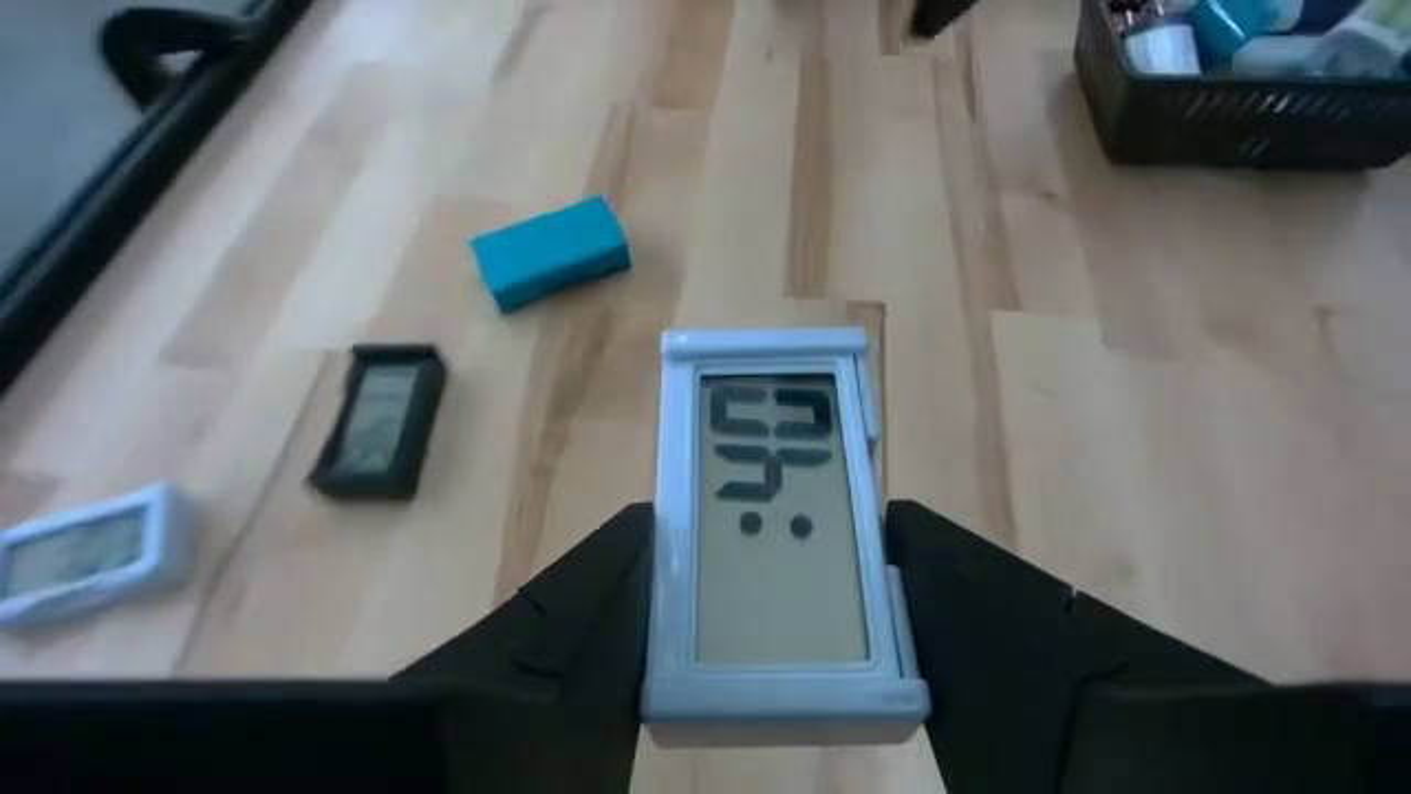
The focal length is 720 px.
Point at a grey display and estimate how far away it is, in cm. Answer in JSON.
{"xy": [770, 530], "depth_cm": 10.2}
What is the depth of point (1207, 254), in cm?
31.1
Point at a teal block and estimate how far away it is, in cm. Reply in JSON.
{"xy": [552, 250], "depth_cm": 30.6}
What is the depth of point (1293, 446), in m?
0.26
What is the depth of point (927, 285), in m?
0.31
